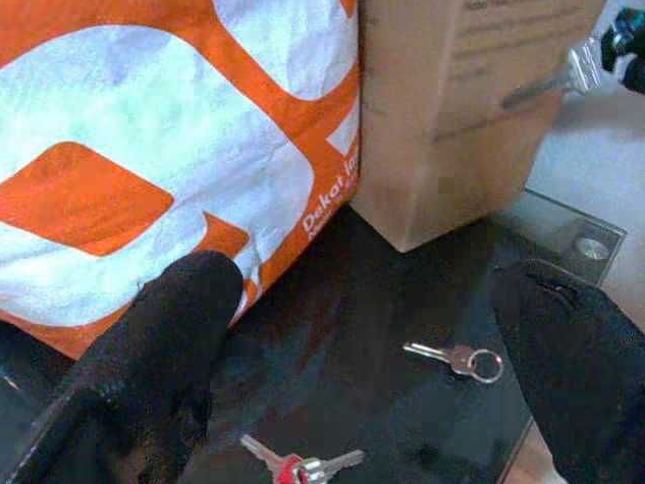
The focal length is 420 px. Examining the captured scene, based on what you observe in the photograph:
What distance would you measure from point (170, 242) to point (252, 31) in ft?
0.395

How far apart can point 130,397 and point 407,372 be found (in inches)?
10.72

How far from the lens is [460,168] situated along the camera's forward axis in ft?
1.154

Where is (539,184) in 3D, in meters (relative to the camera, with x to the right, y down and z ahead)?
(0.259, -0.068, 0.492)

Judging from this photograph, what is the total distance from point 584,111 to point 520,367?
1.410 feet

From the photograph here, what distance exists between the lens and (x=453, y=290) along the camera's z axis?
0.360m

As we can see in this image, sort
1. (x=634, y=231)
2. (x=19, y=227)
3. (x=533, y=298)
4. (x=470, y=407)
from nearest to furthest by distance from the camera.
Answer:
(x=533, y=298) < (x=19, y=227) < (x=470, y=407) < (x=634, y=231)

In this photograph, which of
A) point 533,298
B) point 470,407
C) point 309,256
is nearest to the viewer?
point 533,298

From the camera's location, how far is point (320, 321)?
0.336m

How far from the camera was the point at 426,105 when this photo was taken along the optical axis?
0.973 feet

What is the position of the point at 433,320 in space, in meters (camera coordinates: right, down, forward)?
(0.090, 0.064, 0.337)

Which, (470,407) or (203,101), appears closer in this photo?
(203,101)

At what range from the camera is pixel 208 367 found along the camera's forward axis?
79 mm

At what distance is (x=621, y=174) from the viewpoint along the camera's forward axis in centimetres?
42.8

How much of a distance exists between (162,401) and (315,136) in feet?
0.820

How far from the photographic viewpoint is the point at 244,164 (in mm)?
247

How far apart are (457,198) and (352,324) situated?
0.153 metres

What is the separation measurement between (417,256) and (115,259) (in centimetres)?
26.0

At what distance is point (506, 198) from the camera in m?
0.440

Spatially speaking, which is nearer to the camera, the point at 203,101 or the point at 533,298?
the point at 533,298

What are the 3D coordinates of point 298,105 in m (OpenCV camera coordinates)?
(-0.015, -0.086, 0.262)

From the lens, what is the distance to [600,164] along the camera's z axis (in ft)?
1.427

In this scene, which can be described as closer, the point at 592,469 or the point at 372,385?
the point at 592,469
